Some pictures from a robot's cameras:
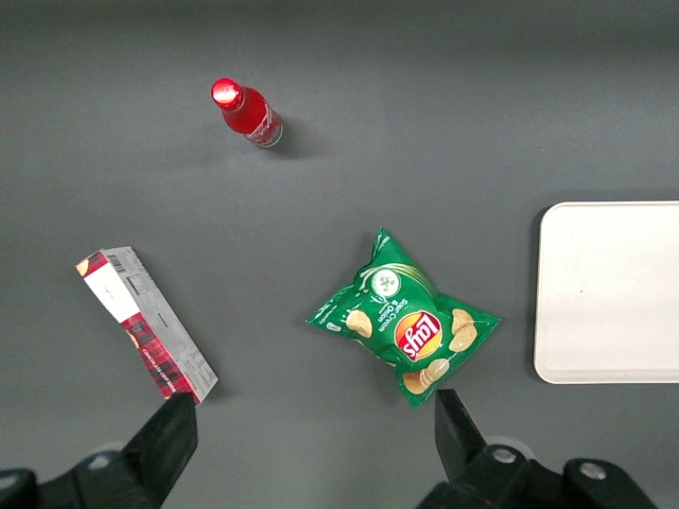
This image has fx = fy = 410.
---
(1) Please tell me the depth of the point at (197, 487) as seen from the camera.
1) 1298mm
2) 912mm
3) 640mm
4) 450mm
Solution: 3
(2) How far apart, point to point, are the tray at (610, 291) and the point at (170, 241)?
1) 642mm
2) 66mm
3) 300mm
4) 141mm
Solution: 1
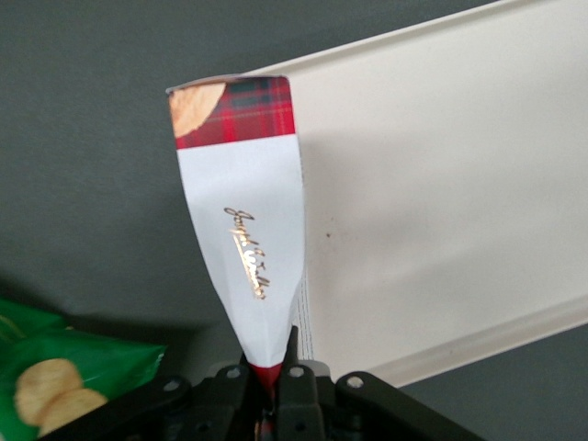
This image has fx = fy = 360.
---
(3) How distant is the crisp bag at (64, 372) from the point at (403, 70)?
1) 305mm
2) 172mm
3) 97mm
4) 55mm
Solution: 1
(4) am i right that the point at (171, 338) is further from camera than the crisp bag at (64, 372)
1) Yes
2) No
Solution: 1
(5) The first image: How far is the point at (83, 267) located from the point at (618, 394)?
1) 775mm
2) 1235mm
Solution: 1
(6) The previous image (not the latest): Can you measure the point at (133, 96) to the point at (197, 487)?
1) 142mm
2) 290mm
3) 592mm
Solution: 3
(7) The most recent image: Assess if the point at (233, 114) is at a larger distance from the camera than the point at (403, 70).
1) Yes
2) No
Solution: 2
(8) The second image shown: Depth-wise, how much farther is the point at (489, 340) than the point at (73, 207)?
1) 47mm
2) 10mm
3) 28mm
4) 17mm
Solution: 1
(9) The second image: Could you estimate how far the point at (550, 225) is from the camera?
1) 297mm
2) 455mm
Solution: 1
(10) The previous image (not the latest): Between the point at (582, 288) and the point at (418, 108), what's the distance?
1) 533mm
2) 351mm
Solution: 2
